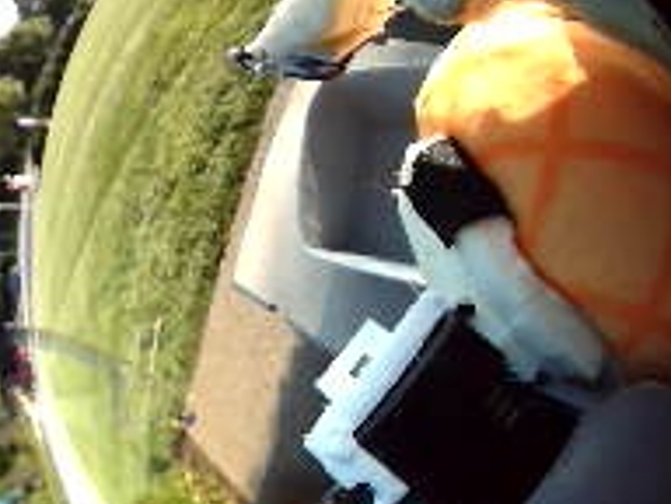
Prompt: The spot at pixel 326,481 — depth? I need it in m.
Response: 1.011

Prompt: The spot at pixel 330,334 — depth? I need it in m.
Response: 0.485

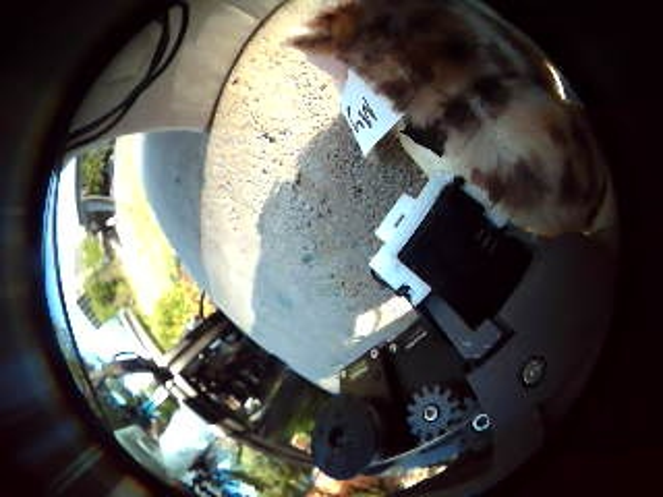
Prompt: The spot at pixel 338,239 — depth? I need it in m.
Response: 0.097

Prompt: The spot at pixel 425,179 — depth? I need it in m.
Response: 0.068

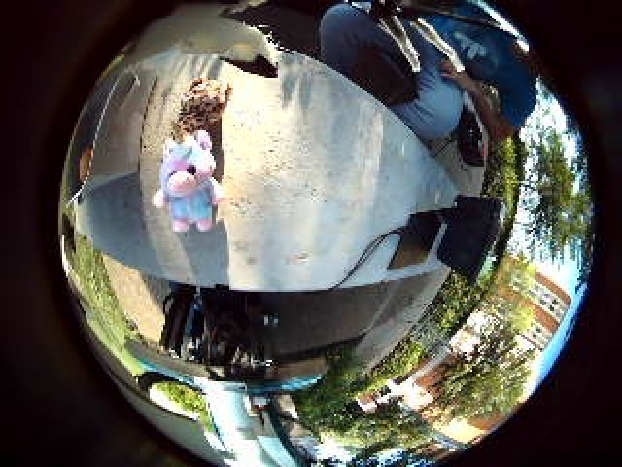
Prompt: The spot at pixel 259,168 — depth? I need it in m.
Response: 0.261

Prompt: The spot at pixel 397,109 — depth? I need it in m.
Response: 0.442

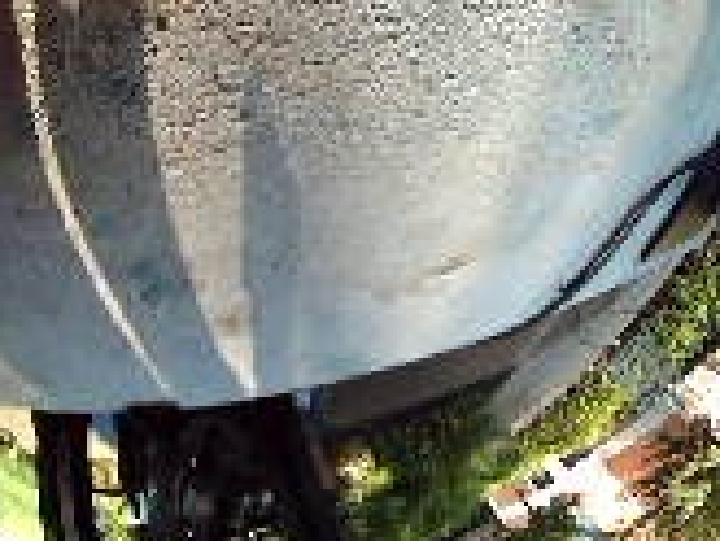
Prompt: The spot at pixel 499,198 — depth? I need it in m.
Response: 0.168

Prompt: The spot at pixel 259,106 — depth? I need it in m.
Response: 0.097

